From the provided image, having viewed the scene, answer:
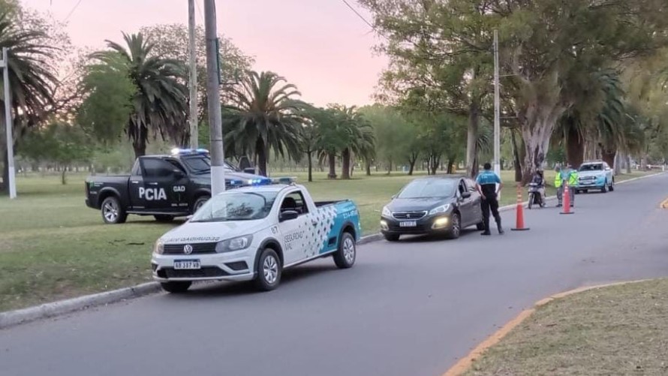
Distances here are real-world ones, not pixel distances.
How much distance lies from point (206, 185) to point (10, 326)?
11.2m

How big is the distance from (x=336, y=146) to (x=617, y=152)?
96.9 ft

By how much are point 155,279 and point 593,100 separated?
38.7m

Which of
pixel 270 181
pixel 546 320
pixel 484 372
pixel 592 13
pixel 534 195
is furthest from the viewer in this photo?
pixel 592 13

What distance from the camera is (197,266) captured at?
400 inches

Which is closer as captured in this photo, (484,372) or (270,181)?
(484,372)

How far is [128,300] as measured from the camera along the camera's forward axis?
1050 centimetres

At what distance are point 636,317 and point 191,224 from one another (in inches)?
261

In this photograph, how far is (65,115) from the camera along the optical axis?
54.8m

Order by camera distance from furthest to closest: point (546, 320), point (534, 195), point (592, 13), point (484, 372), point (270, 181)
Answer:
point (592, 13)
point (534, 195)
point (270, 181)
point (546, 320)
point (484, 372)

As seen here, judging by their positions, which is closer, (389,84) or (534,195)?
(534,195)

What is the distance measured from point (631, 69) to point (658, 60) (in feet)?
19.6

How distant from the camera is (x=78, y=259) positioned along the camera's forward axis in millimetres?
12734

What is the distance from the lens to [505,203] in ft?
101

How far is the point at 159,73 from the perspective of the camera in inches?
2106

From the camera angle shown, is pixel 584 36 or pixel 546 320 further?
pixel 584 36

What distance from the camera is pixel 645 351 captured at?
19.0 feet

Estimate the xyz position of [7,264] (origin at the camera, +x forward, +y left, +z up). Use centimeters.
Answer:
(1180, 538, -126)

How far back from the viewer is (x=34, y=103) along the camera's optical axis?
50250mm

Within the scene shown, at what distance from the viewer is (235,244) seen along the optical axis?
10281mm

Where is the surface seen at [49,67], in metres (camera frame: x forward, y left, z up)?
(51.53, 20.42, 8.68)

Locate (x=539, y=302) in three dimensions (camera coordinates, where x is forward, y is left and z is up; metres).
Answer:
(8.79, -2.52, -1.40)

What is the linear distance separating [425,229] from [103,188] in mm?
9999
